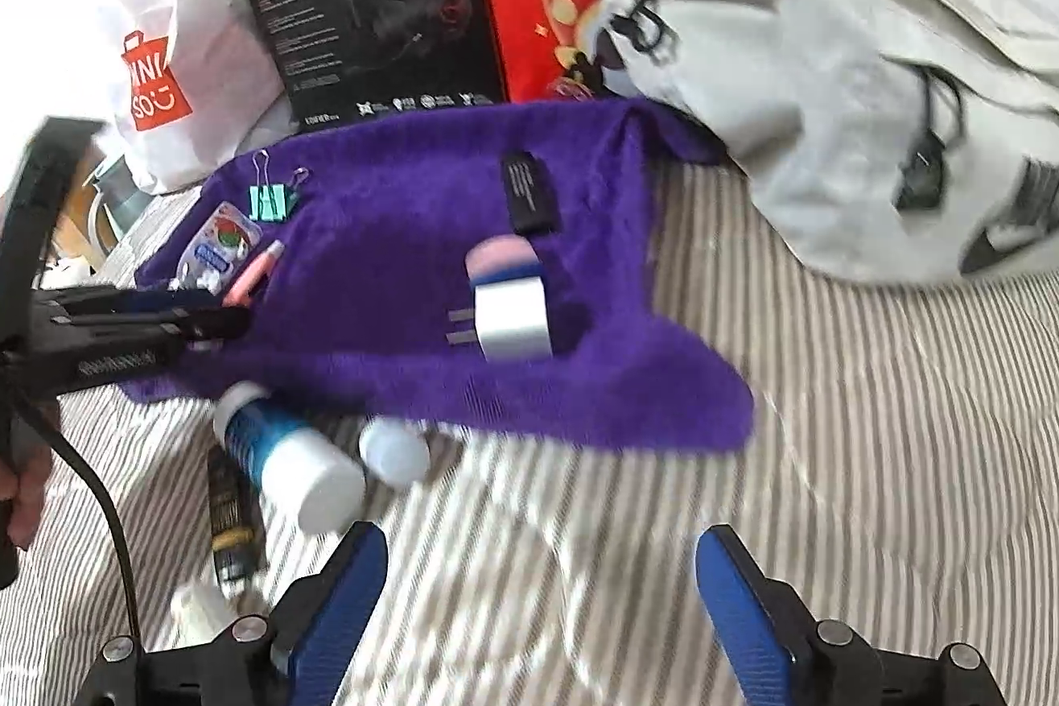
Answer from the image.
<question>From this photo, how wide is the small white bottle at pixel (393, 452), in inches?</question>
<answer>1.2 inches</answer>
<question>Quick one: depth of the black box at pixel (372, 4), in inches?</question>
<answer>10.4 inches</answer>
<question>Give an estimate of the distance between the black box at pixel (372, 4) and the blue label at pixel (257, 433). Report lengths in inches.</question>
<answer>12.6 inches</answer>
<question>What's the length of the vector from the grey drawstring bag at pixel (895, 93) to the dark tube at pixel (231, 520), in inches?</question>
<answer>13.2 inches</answer>
